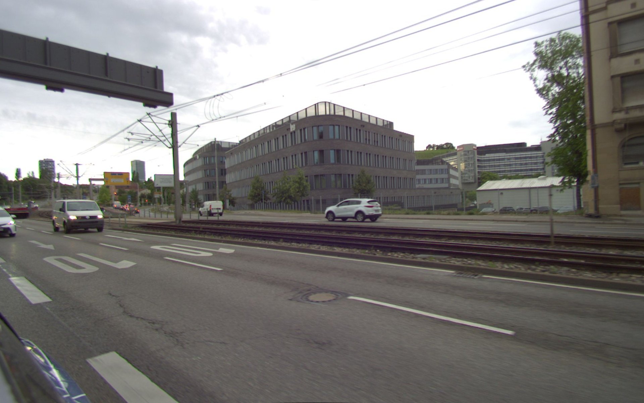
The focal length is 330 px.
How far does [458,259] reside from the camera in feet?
25.0

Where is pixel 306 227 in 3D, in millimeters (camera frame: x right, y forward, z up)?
(-556, 16931, -1350)

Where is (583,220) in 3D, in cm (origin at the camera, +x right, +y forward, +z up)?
(1549, 1946, -115)

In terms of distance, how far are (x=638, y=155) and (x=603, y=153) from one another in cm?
161

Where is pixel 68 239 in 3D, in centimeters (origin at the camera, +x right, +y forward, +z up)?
(-1175, 1583, -181)

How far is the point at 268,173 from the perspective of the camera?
61.5 m

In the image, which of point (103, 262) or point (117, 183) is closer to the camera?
point (103, 262)

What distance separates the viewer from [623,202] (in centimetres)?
2065

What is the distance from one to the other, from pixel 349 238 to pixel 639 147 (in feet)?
66.9

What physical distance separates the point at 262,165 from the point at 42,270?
5647cm

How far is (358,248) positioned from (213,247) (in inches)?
205

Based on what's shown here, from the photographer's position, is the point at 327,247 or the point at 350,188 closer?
the point at 327,247

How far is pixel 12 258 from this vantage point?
1003 cm

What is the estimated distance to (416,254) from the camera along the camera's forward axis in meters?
8.70

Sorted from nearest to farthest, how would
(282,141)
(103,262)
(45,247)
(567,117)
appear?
(103,262) → (45,247) → (567,117) → (282,141)

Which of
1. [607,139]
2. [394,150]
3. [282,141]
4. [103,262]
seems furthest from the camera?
[394,150]

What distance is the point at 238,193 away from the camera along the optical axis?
243 ft

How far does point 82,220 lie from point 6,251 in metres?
8.73

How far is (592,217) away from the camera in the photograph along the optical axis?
66.9 ft

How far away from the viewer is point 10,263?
9.14 m

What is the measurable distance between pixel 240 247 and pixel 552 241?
10.0m

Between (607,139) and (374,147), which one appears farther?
(374,147)

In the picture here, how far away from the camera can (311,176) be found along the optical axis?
51.3 metres
